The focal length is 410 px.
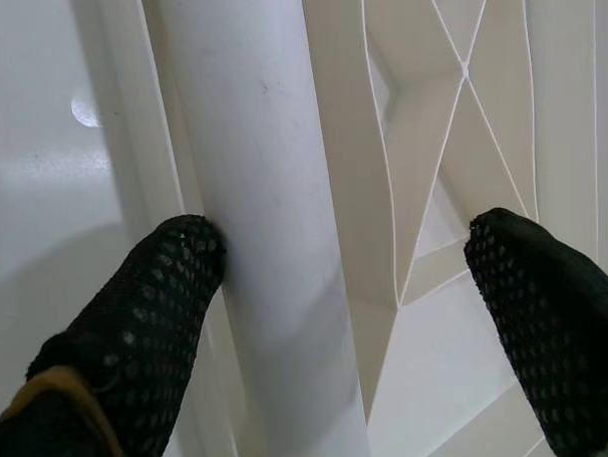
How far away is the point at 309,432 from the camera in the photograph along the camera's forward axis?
102 mm

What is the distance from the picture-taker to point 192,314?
7.7cm

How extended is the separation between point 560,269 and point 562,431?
2.6 cm

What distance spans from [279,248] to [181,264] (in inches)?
0.90

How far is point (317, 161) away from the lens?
0.095 metres

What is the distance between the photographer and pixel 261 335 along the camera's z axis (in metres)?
0.097

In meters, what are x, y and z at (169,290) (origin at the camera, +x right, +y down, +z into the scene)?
(-0.024, 0.011, 0.072)

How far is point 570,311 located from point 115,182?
0.141 metres

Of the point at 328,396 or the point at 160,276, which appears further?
the point at 328,396

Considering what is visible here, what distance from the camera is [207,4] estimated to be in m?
0.082

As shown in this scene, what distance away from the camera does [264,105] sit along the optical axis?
3.42 inches

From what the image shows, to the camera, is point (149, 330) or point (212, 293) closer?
point (149, 330)

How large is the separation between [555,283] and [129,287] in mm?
71

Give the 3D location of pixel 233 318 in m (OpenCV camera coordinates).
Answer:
(-0.017, 0.022, 0.102)

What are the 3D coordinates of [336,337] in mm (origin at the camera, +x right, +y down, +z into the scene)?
(8, 27, 100)

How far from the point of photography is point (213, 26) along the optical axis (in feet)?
0.272

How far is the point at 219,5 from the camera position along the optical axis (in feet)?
0.270

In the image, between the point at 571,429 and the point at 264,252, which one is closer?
the point at 571,429

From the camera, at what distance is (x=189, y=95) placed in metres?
0.090
